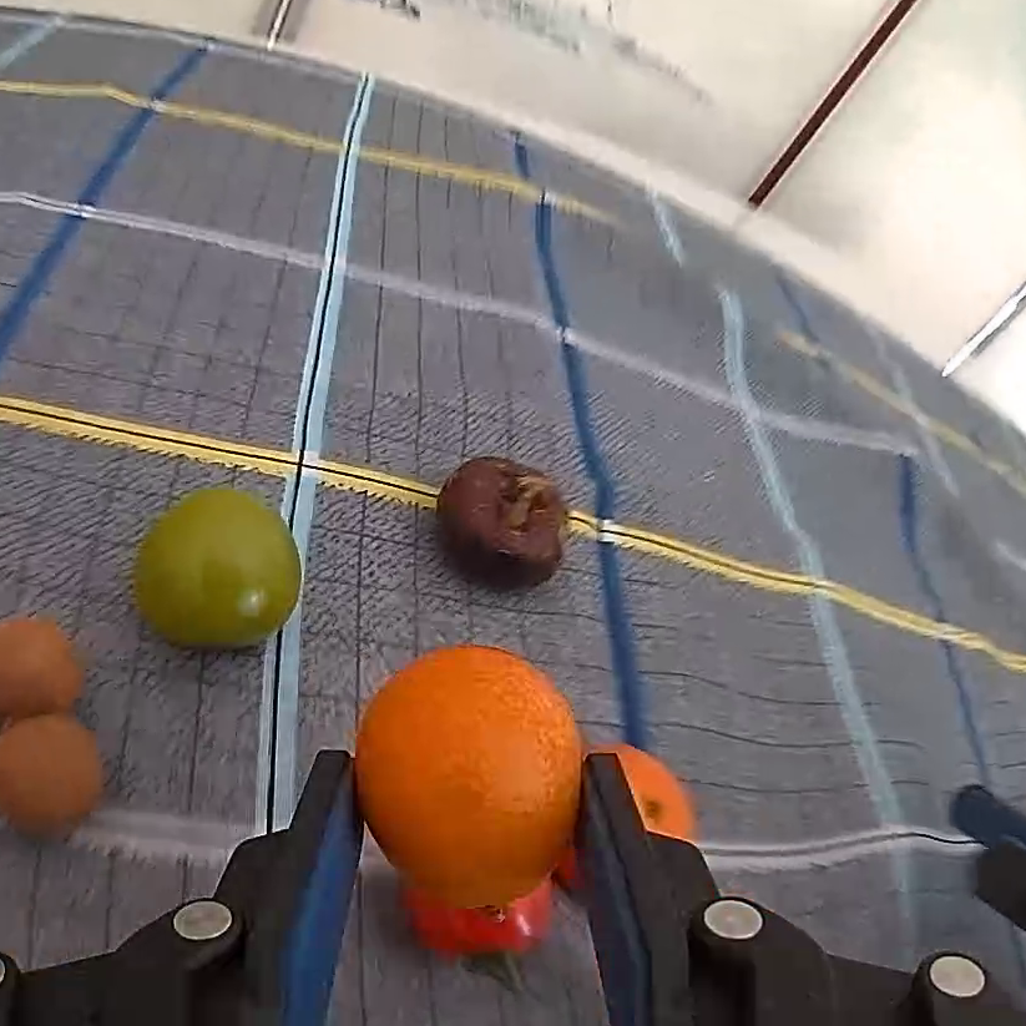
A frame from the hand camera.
the large orange seen at (464,742) width estimate:
3.2cm
front-most of the large orange seen at (464,742), the green fruit seen at (215,567):
the large orange
width (the dark brown fruit seen at (499,511)):
3.7cm
dist the large orange seen at (464,742) to the red fruit seen at (513,928):
6.8cm
